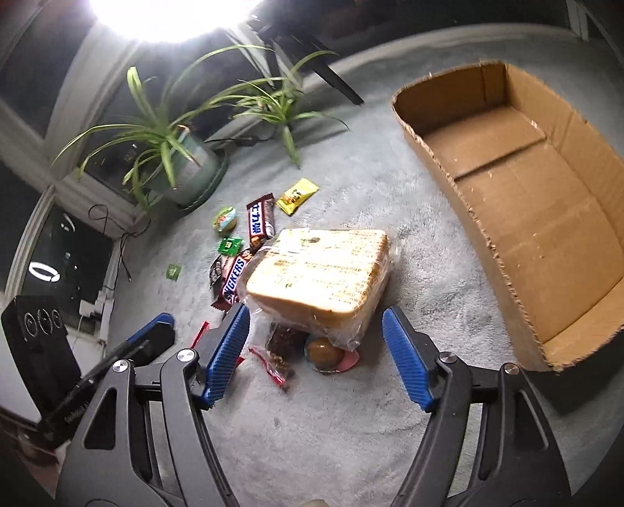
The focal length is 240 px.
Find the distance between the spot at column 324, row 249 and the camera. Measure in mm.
Around 189 mm.
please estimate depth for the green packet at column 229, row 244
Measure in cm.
Around 30.8 cm.
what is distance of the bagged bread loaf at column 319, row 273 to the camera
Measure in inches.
Around 6.8 in.
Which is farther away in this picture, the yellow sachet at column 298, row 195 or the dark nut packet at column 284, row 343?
The yellow sachet.
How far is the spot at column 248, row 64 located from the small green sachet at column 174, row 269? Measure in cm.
Around 41.8 cm.
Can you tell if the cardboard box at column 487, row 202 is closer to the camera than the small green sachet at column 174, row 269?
Yes.
